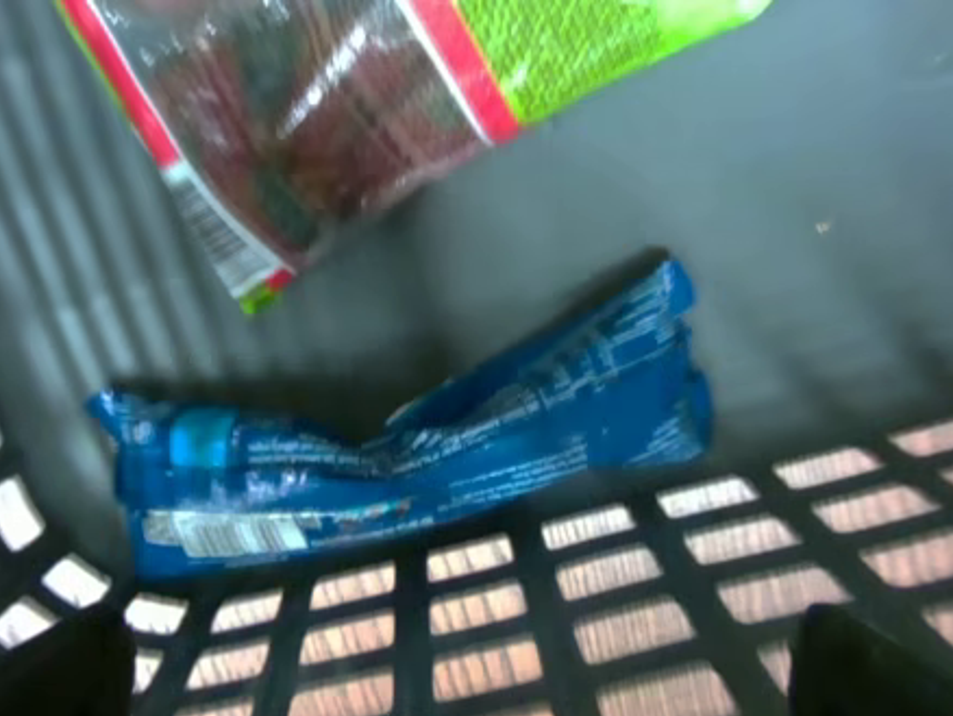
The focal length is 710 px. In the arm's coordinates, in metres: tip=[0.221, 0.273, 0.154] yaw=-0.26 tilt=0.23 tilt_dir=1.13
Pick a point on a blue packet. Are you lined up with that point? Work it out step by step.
Blue packet: pixel (246, 490)
Spot straight below the gripper: (433, 440)
Error right in the image ≈ -0.050 m
Error up in the image ≈ -0.015 m
Image right, in the arm's axes = (cos(yaw), sin(yaw)) = (cos(-0.26), sin(-0.26)) = (0.966, -0.257)
Image up, in the arm's axes = (-sin(yaw), cos(yaw)) = (0.257, 0.966)
Move = error right × image right + error up × image up = -0.050 × (0.966, -0.257) + (-0.015) × (0.257, 0.966) = (-0.052, -0.002) m
Goal = tip + move = (0.221, 0.273) + (-0.052, -0.002) = (0.169, 0.271) m
Distance to move = √((-0.052)² + (-0.002)²) = 0.052 m
Lined up (within 0.02 m)? 0.052 ≥ 0.02, so no
